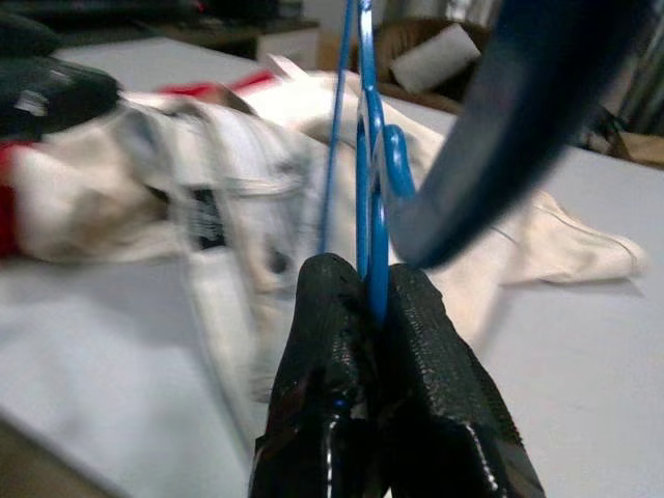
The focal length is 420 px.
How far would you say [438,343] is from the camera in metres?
0.065

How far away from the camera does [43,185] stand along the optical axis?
0.793 feet

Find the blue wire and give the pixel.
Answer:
(366, 198)

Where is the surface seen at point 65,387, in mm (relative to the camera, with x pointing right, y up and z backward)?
(-135, -73, -217)

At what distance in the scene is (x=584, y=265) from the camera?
0.304 m

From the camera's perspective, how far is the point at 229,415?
21.8cm

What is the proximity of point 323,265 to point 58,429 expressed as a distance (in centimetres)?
19.4

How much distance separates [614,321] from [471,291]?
0.108 m

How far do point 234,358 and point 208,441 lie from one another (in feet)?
0.134

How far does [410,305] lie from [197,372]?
0.195 meters

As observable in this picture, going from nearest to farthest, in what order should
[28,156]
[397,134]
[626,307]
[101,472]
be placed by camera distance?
[397,134] → [101,472] → [28,156] → [626,307]

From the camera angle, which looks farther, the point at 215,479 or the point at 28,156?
the point at 28,156

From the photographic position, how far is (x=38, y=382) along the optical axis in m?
0.217

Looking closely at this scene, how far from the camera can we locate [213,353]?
22.0cm

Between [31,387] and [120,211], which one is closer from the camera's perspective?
[31,387]

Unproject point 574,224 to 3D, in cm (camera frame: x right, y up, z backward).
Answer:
(19.6, 1.7, -33.5)

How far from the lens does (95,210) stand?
26.4cm

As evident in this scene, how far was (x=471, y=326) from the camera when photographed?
0.798 feet
